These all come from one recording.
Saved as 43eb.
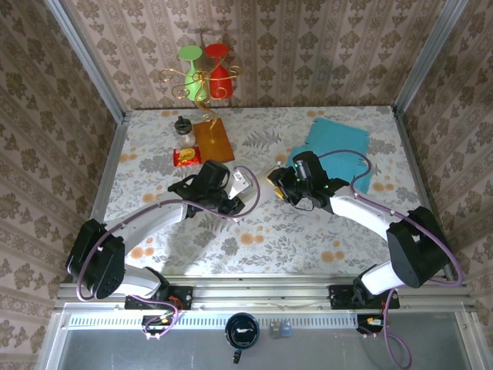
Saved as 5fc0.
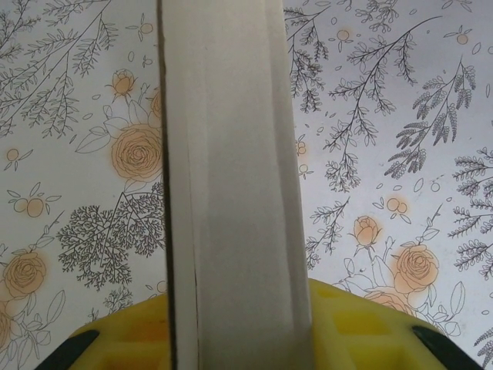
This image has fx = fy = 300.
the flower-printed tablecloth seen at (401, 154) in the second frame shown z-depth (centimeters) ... 20.7
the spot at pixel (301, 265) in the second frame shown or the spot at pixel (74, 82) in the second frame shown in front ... spot at pixel (301, 265) in the second frame shown
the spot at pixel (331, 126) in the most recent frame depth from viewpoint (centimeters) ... 21.1
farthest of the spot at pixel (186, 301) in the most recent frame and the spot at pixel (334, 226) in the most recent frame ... spot at pixel (334, 226) in the most recent frame
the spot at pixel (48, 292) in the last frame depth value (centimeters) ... 19.0
